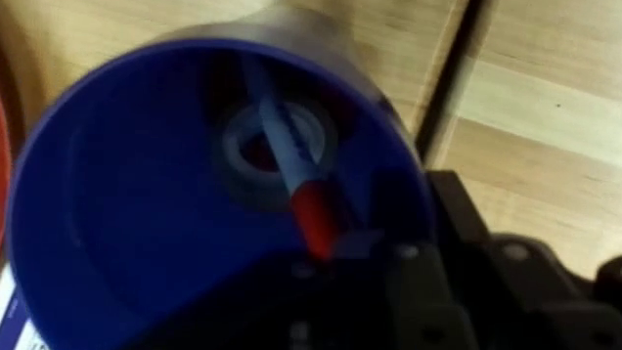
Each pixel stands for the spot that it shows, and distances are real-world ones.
**Question:** Estimate the distance that separates pixel [590, 191] and pixel [509, 76].
**Answer:** 6.3 cm.

**Question:** Is pixel [509, 76] more remote from the camera than pixel [436, 207]? (Y/N)
**Answer:** Y.

**Question:** What's the range from the camera to pixel [590, 191]?
**Answer:** 31.7 cm.

**Question:** Give me the depth of pixel [82, 23].
**Answer:** 33.0 cm.

**Question:** How far off is pixel [615, 167] from whoever took this picture?
**Answer:** 31.1 cm.

**Question:** How far is pixel [527, 83] from me, looking through this camera?
**Answer:** 30.4 cm.

